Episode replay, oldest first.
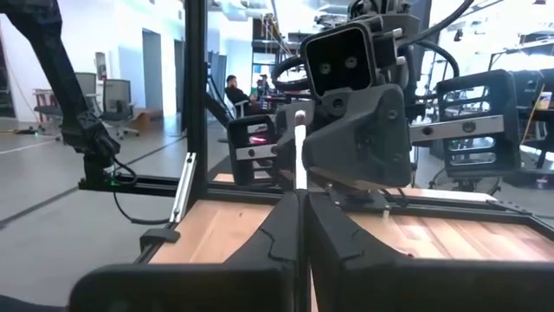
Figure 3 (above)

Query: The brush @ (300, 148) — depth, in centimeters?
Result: 13.4cm
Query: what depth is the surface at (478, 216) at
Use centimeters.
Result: 60.7cm
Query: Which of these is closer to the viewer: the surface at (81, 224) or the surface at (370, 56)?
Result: the surface at (370, 56)
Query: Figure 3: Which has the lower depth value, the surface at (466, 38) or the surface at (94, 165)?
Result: the surface at (94, 165)
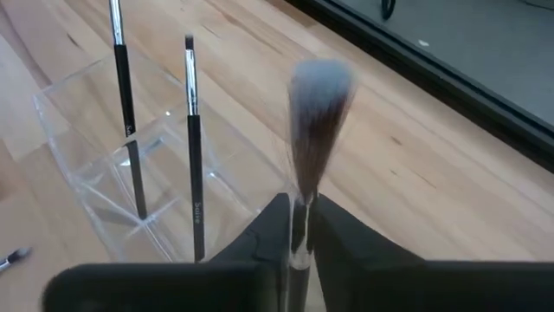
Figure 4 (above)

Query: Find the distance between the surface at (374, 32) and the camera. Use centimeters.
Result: 26.7cm
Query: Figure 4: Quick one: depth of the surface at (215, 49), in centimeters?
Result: 27.1cm
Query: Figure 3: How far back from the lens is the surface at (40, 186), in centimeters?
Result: 261.7cm
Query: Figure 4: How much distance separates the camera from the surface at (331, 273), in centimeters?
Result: 8.1cm
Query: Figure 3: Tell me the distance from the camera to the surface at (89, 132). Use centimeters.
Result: 59.8cm
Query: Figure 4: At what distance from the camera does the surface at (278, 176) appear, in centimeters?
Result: 21.0cm
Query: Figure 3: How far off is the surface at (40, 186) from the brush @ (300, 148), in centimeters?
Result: 333.0cm
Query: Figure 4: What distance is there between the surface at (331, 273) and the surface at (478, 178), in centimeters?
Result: 19.6cm
